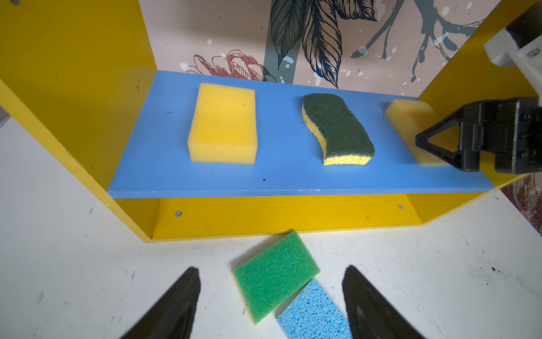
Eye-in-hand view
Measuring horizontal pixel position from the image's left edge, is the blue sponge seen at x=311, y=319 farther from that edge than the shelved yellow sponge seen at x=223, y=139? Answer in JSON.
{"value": "yes"}
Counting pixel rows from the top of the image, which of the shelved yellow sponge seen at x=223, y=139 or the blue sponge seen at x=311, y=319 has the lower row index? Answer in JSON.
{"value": "the shelved yellow sponge"}
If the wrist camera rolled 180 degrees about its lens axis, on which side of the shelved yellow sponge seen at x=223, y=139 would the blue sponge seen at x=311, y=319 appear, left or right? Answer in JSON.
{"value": "left"}
